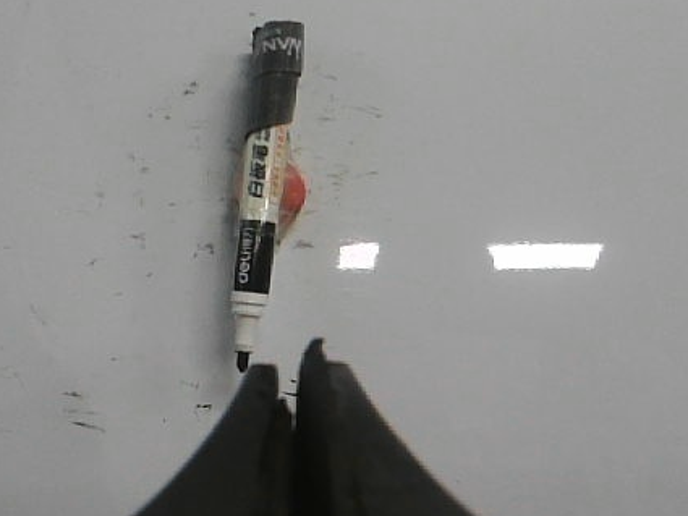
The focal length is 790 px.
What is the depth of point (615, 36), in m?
0.341
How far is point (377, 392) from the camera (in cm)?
32.9
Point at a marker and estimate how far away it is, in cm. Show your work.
Pixel: (277, 41)
Edge pixels: (238, 193), (280, 197)
Span in pixels = sqrt((280 - 238)^2 + (197 - 193)^2) = 42 px
Real span ≈ 1.6 cm
Depth = focal length * real span / span in pixels = 790 * 1.6 / 42 = 30.1 cm
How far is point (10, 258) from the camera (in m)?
0.326
